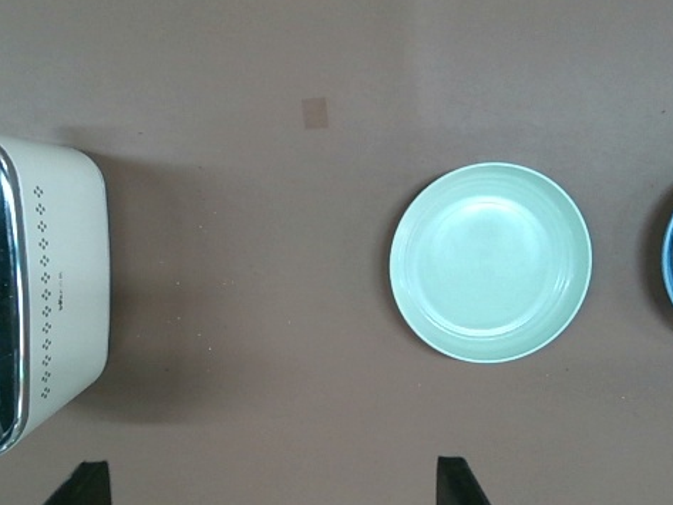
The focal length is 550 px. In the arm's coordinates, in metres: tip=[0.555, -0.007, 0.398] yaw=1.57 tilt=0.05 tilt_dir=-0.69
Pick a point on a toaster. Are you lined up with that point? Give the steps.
Toaster: at (2, 215)
Where the gripper would land: (313, 275)
Error right in the image ≈ -0.211 m
Error up in the image ≈ 0.072 m
Image right, in the arm's axes = (cos(yaw), sin(yaw)) = (cos(1.57), sin(1.57)) = (0.001, 1.000)
Image up, in the arm's axes = (-sin(yaw), cos(yaw)) = (-1.000, 0.001)
Move = error right × image right + error up × image up = -0.211 × (0.001, 1.000) + 0.072 × (-1.000, 0.001) = (-0.072, -0.211) m
Target = tip + move = (0.555, -0.007) + (-0.072, -0.211) = (0.483, -0.218) m
Length of the move = √((-0.072)² + (-0.211)²) = 0.223 m
Lined up (within 0.02 m)? 0.223 ≥ 0.02, so no
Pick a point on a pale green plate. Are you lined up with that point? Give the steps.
Pale green plate: at (493, 246)
Where the gripper would land: (313, 275)
Error right in the image ≈ 0.182 m
Error up in the image ≈ 0.028 m
Image right, in the arm's axes = (cos(yaw), sin(yaw)) = (cos(1.57), sin(1.57)) = (0.001, 1.000)
Image up, in the arm's axes = (-sin(yaw), cos(yaw)) = (-1.000, 0.001)
Move = error right × image right + error up × image up = 0.182 × (0.001, 1.000) + 0.028 × (-1.000, 0.001) = (-0.028, 0.182) m
Target = tip + move = (0.555, -0.007) + (-0.028, 0.182) = (0.527, 0.175) m
Length of the move = √((-0.028)² + 0.182²) = 0.184 m
Lined up (within 0.02 m)? 0.184 ≥ 0.02, so no
